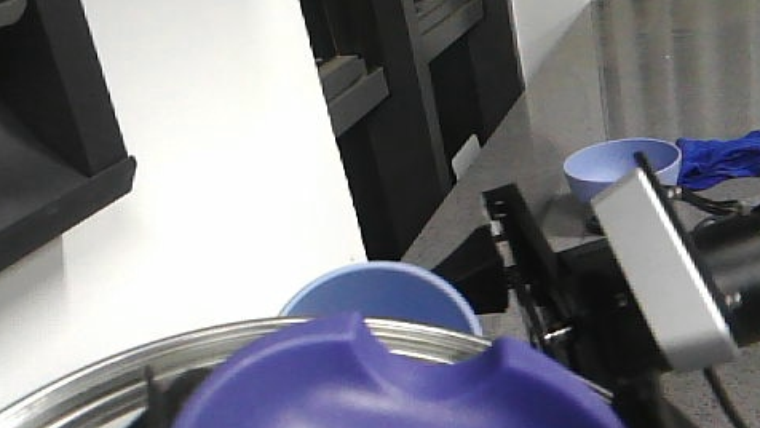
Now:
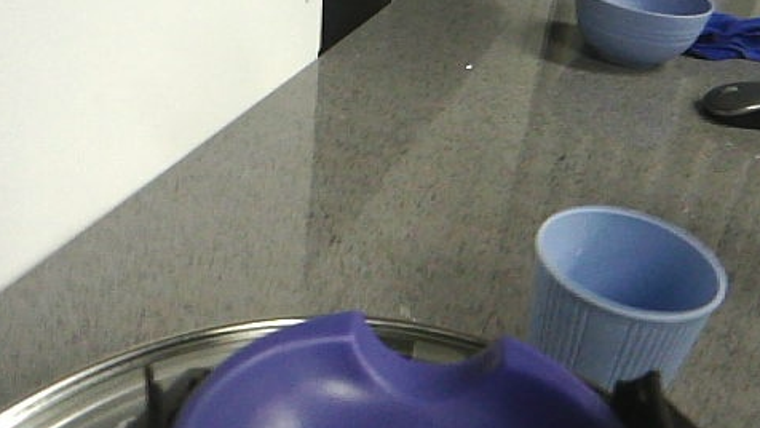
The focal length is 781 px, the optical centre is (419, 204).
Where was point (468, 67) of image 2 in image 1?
hidden
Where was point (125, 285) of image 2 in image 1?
out of view
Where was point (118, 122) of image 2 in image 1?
hidden
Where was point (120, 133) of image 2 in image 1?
hidden
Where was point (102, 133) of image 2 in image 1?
out of view
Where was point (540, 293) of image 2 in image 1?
out of view
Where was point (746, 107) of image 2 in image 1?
hidden
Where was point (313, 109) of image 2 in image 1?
hidden
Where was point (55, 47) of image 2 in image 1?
hidden
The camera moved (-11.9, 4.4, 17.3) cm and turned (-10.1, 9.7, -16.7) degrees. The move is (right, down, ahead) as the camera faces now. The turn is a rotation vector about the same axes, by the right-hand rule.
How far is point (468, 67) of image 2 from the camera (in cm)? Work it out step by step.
Same point in image 1: hidden, so can't triangulate
Depth ≈ 78.1 cm
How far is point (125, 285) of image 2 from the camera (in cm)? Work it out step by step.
Same point in image 1: out of view, so can't triangulate
Depth ≈ 43.2 cm
